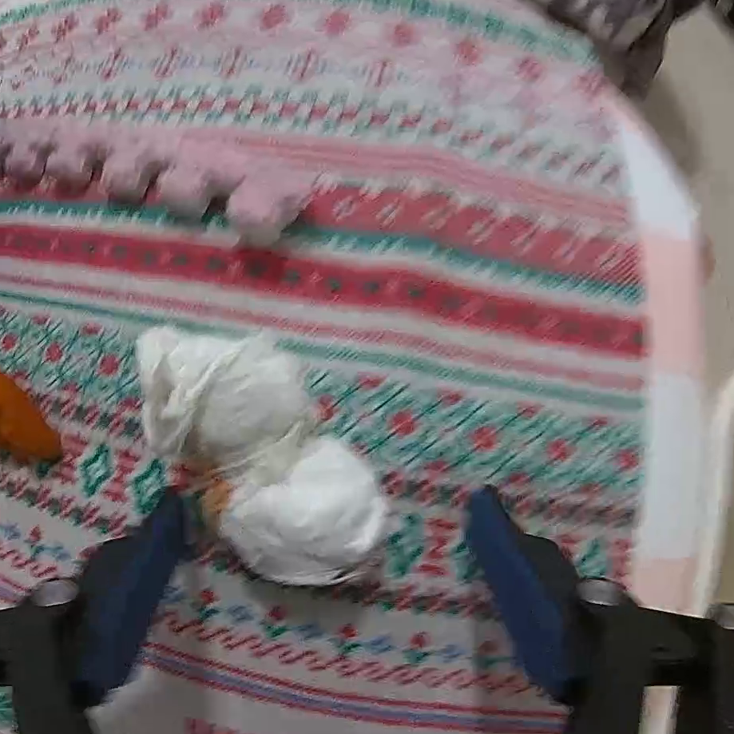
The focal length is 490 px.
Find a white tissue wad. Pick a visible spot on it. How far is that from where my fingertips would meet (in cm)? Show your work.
Where the fingertips would meet: at (335, 507), depth ≈ 12.9 cm
White tissue wad: at (315, 525), depth ≈ 9.5 cm
Forward = object depth - fingertip depth = 9.5 - 12.9 = -3.4 cm
Right of the fingertips ≈ -0.4 cm
Down from the fingertips ≈ -0.6 cm
Straight-line distance = √(forward² + right² + down²) = √((-3.4)² + (-0.4)² + (-0.6)²) = 3.5 cm
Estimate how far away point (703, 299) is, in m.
0.139
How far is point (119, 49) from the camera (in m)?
0.173
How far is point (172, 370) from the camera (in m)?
0.097
